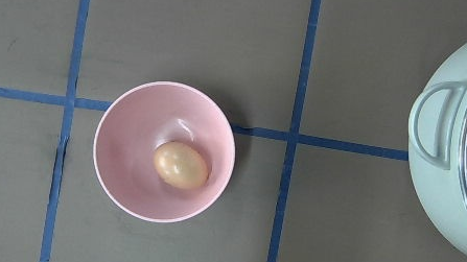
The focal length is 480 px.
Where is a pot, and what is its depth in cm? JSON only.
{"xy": [439, 180], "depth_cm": 42.1}
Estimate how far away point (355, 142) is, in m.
0.514
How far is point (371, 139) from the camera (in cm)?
51.4
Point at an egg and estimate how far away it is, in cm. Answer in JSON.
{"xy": [183, 165], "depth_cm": 47.8}
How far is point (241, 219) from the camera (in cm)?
51.7
